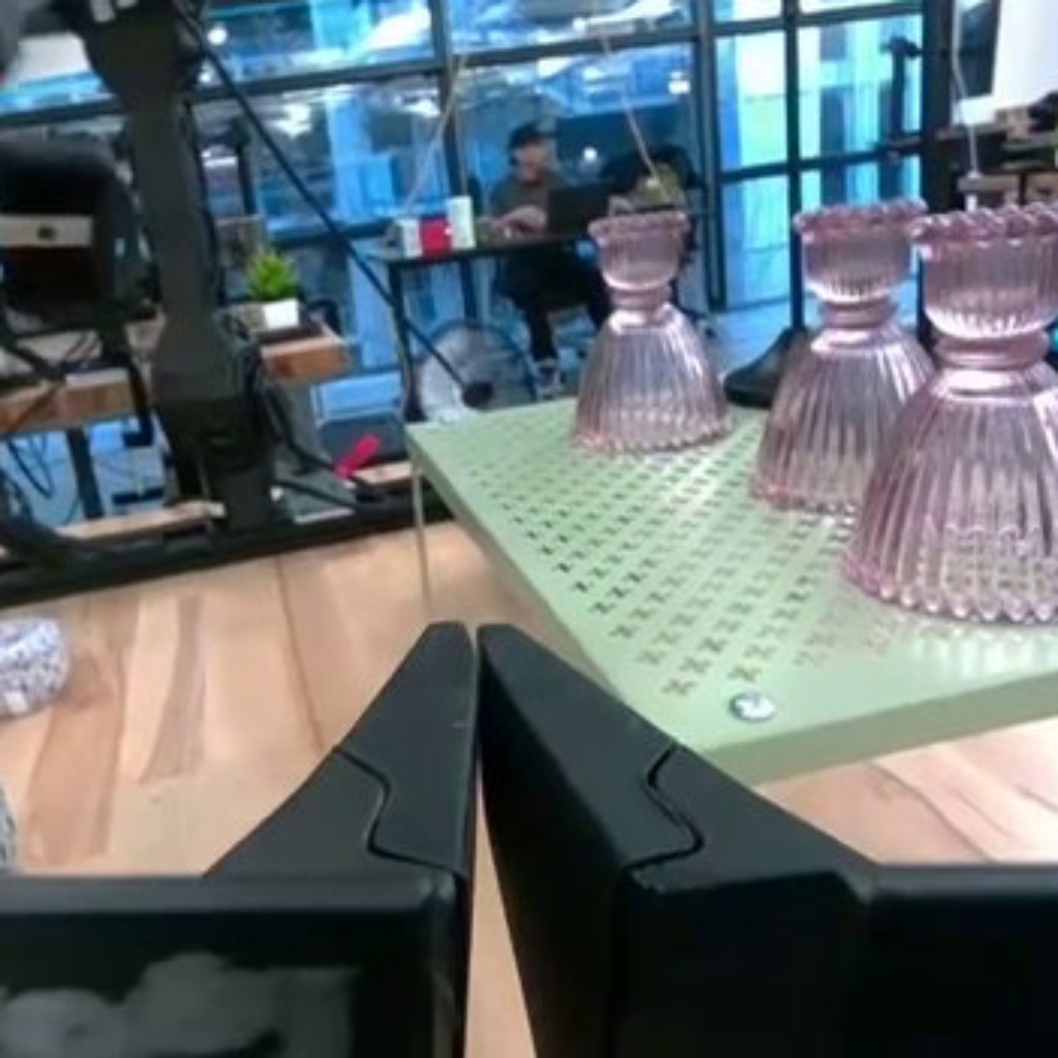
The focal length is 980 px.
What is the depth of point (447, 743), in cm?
7.6
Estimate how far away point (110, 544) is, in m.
0.744
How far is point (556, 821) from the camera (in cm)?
7.5
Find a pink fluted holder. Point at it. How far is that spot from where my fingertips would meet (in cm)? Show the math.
Where the fingertips would meet: pixel (492, 678), depth ~ 10.9 cm
Pink fluted holder: pixel (996, 519), depth ~ 23.0 cm
Ahead = object depth - fingertip depth = 23.0 - 10.9 = 12.1 cm
Right of the fingertips ~ 13.2 cm
Down from the fingertips ~ -1.7 cm
Total distance = sqrt(ahead**2 + right**2 + down**2) = sqrt(12.1**2 + 13.2**2 + (-1.7)**2) = 18.0 cm
